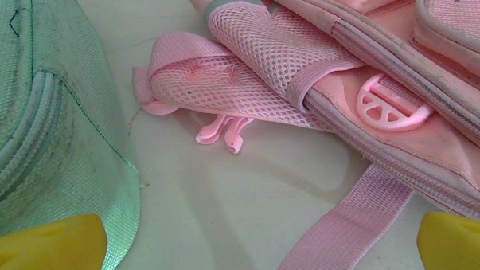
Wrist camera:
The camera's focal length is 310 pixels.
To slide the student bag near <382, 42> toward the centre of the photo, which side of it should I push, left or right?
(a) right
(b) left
(a)

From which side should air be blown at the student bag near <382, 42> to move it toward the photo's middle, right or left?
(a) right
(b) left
(a)

